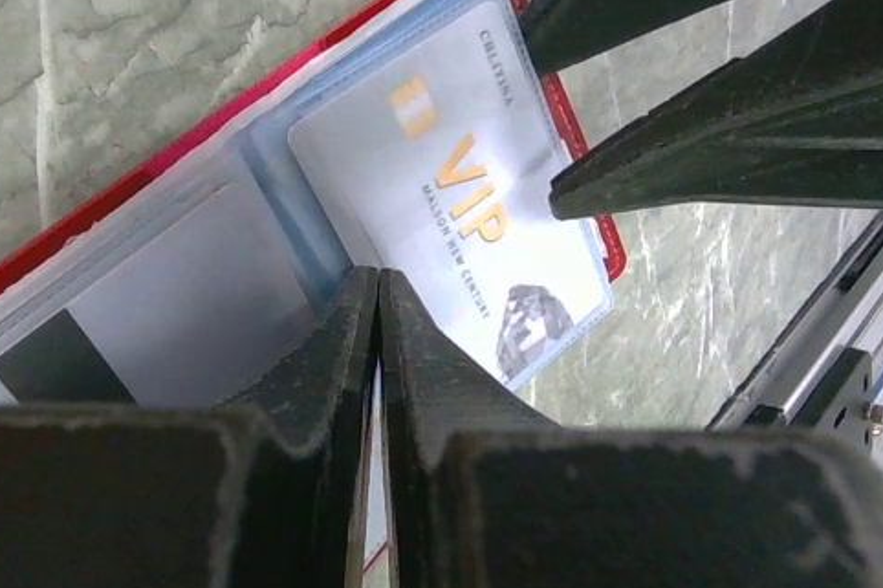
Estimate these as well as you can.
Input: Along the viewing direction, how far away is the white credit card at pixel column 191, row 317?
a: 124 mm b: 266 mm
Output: a: 124 mm
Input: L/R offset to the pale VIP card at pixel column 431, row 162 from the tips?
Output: Right by 9 mm
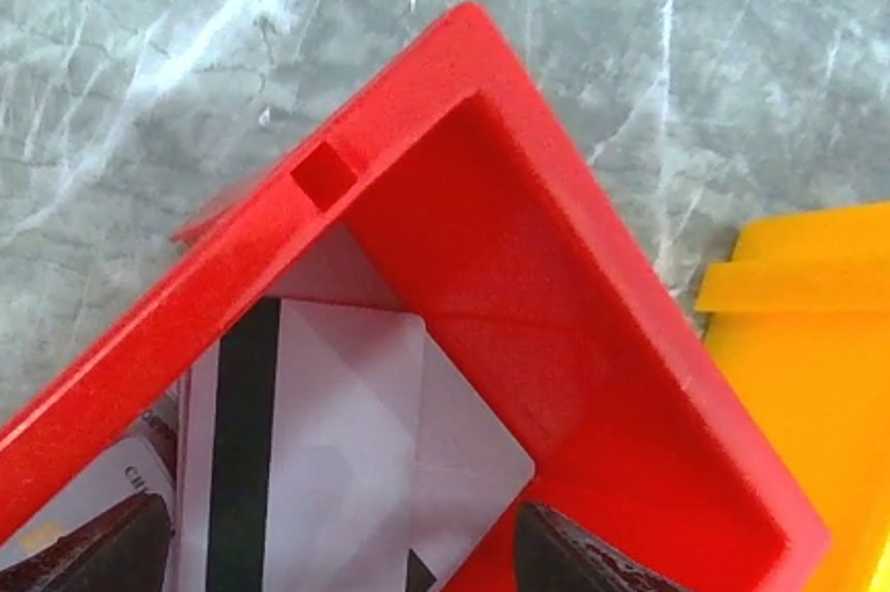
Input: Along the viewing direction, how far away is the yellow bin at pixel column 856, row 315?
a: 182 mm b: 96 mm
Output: a: 182 mm
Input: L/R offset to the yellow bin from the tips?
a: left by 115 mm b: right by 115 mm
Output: b: right by 115 mm
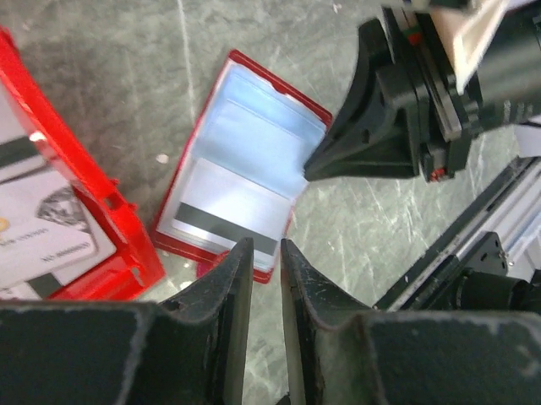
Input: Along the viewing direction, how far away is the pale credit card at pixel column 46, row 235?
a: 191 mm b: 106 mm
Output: a: 191 mm
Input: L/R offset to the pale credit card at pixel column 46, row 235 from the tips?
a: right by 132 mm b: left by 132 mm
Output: b: left by 132 mm
